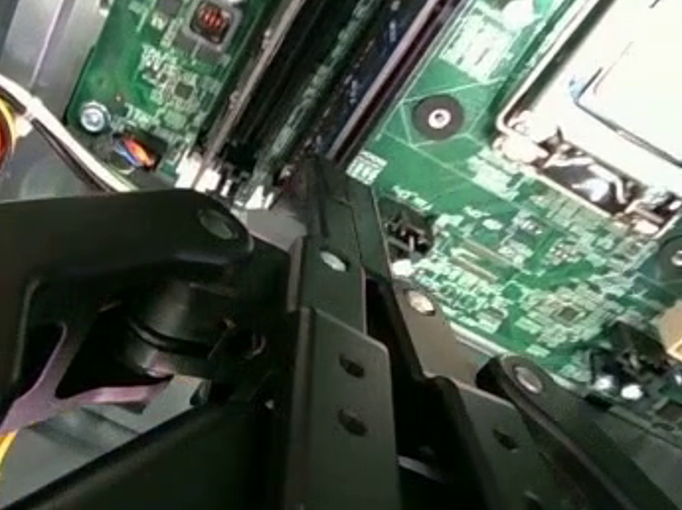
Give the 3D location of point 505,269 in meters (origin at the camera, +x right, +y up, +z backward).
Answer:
(0.044, -0.004, -0.216)

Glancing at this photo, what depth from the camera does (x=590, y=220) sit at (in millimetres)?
206

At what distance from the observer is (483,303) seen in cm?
22.2

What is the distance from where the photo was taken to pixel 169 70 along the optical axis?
18.6 cm

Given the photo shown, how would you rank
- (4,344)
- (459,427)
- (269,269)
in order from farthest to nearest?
(269,269) → (459,427) → (4,344)

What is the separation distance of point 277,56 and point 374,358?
91 millimetres

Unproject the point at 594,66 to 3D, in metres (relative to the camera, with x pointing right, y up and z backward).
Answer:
(0.055, 0.042, -0.178)

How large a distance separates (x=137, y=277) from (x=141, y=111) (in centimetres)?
10.2

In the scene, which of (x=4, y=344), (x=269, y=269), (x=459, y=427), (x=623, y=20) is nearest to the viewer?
(x=4, y=344)

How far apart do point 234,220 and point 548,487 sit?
59 millimetres

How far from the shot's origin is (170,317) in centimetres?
11.0

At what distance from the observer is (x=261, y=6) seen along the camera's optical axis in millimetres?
168

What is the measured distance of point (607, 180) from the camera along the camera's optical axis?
0.638ft

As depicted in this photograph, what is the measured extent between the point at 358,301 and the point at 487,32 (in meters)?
0.09

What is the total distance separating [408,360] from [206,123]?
0.298 ft

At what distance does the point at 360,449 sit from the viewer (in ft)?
0.27

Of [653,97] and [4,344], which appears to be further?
[653,97]

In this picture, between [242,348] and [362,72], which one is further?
[362,72]

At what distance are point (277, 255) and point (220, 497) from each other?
5.8 centimetres

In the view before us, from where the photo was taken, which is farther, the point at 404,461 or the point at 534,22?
the point at 534,22

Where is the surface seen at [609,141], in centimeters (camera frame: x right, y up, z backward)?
(6.2, 2.6, -18.7)

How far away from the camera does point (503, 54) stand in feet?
0.60

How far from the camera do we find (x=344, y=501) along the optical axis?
0.241 ft
